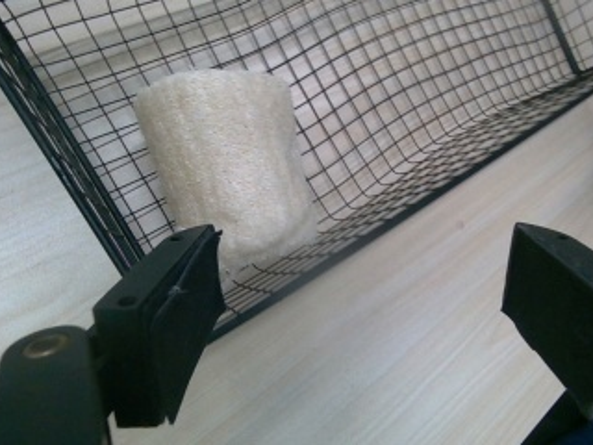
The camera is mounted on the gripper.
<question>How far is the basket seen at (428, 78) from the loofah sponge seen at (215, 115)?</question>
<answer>17.2 cm</answer>
